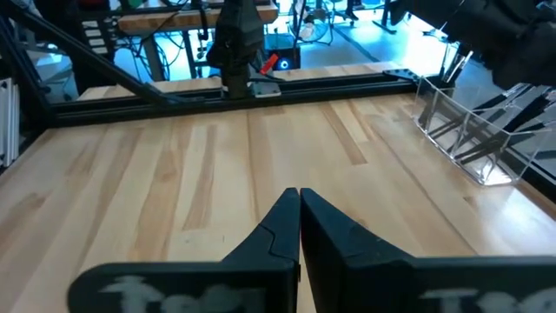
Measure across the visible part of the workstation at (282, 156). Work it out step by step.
Physical span ≈ 74.0 cm
Edges: (20, 156), (533, 156)
Span in pixels = 533 - 20 = 513 px
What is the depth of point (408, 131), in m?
0.466
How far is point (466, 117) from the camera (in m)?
0.386
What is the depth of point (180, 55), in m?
2.201
